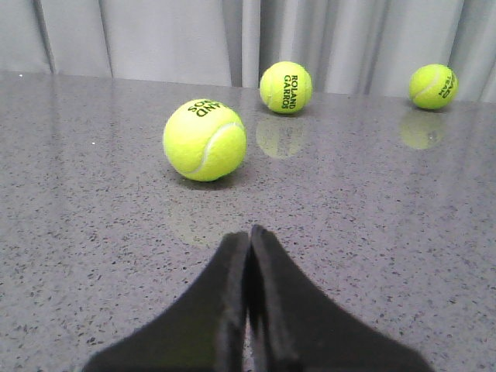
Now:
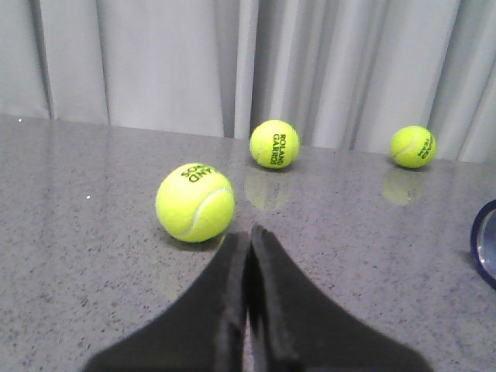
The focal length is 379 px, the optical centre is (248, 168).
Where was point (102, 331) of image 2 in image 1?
[113, 263]
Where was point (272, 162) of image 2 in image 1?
[284, 106]
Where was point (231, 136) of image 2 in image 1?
[239, 86]
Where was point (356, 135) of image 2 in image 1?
[371, 79]
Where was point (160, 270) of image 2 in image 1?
[171, 207]
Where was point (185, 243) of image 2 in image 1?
[196, 182]
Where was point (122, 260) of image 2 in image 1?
[131, 198]
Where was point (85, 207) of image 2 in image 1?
[91, 152]
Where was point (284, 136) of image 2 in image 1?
[295, 77]
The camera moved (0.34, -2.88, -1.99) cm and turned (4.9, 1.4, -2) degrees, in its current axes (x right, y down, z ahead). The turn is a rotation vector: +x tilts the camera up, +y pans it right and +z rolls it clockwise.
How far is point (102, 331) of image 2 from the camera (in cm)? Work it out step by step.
Same point in image 1: (113, 263)
Lens distortion: small
Corrected for the turn = (113, 263) rotated by (-4.9, -1.4, 2) degrees = (95, 294)
Shift in y = 294 - 331 = -37 px
Pixels from centre = 294 - 168 = 126 px
Depth = (focal length * move down - pixels from centre * move ahead) / shift = (379 * (-2.88) - 126 * (-1.99)) / (-37) = (-1091.52 - (-250.74)) / (-37) = -840.78 / (-37) = 22.7 cm
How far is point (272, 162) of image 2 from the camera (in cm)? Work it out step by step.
Same point in image 1: (284, 106)
Lens distortion: small
Corrected for the turn = (284, 106) rotated by (-4.9, -1.4, 2) degrees = (276, 140)
Shift in y = 140 - 162 = -22 px
Pixels from centre = 140 - 168 = -28 px
Depth = (focal length * move down - pixels from centre * move ahead) / shift = (379 * (-2.88) - (-28) * (-1.99)) / (-22) = (-1091.52 - 55.72) / (-22) = -1147.24 / (-22) = 52.1 cm
